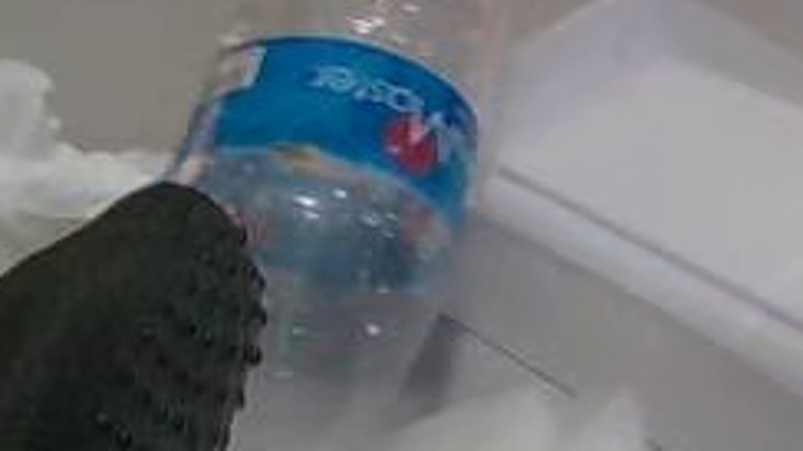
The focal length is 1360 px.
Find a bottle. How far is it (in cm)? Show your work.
Pixel: (340, 116)
Edges: (186, 145), (460, 214)
Apparent size = √((460 − 186)² + (214 − 145)²) = 283 px
Actual size ≈ 5.0 cm
Distance from the camera = focal length × actual size / apparent size = 1360 × 5.0 / 283 = 24.0 cm
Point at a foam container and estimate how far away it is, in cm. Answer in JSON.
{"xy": [771, 241], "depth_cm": 25.5}
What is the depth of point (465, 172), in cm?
24.7
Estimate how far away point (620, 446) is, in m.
0.231
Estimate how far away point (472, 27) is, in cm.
26.1
